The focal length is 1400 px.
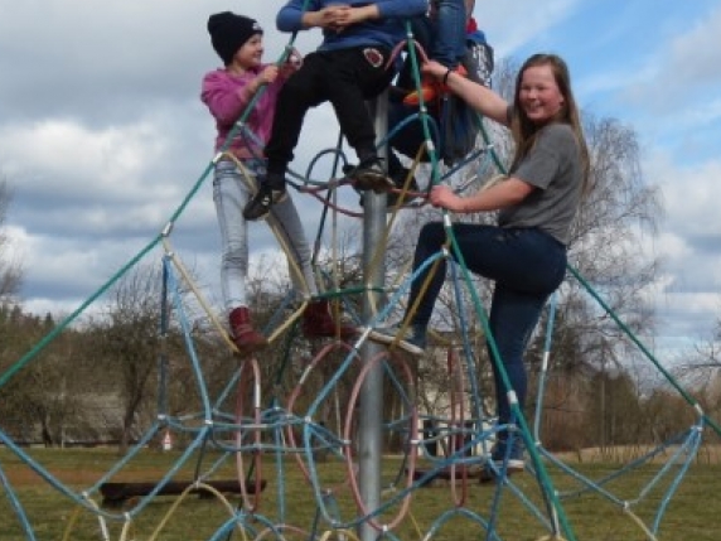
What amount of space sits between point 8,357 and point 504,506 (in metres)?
34.2

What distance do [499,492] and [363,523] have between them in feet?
2.43

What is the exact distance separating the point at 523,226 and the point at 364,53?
28.9 inches

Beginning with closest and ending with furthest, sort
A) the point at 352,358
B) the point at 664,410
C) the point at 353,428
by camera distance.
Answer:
the point at 352,358 → the point at 353,428 → the point at 664,410

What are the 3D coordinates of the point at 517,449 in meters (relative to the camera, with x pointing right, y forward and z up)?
(0.48, 4.29, -0.55)

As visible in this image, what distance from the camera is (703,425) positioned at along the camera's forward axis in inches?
179

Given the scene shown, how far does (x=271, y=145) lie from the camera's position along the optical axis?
14.7ft

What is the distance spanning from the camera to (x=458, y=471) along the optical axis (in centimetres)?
586

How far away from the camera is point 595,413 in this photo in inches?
1125

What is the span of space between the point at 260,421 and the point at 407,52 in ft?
4.05

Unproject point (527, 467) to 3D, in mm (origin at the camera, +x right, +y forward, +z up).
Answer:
(499, 4156, -586)

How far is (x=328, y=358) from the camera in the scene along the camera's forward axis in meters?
5.25

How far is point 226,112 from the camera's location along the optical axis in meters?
4.67

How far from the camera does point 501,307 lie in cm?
424

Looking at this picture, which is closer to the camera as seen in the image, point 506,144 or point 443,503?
point 506,144

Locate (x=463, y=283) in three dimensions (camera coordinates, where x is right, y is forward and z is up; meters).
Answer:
(0.30, 4.03, -0.04)

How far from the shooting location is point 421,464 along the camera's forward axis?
23.8ft

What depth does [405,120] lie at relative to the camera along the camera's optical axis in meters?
4.38

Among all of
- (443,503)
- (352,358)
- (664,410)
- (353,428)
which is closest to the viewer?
(352,358)

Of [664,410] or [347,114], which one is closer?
[347,114]

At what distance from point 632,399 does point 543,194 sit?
2572 cm

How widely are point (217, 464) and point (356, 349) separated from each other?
1.44 meters

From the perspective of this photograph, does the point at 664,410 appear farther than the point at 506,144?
Yes
